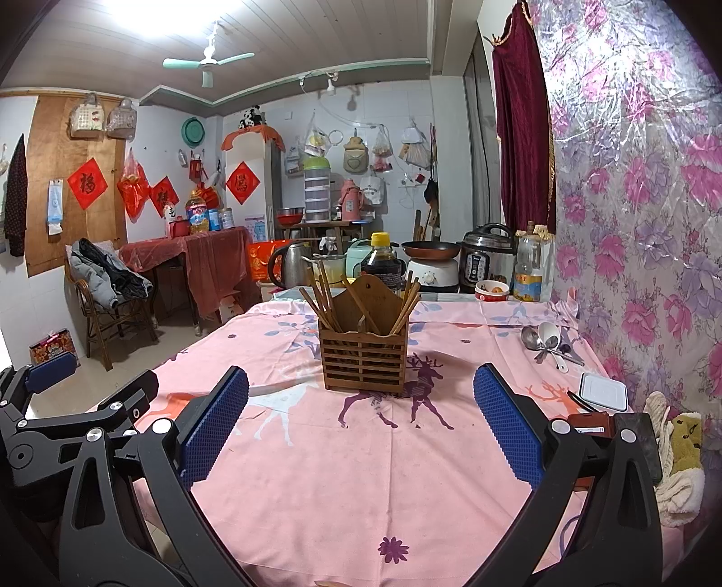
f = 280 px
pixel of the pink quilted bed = not in frame
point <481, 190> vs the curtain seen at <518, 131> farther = point <481, 190>
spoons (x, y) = <548, 340>
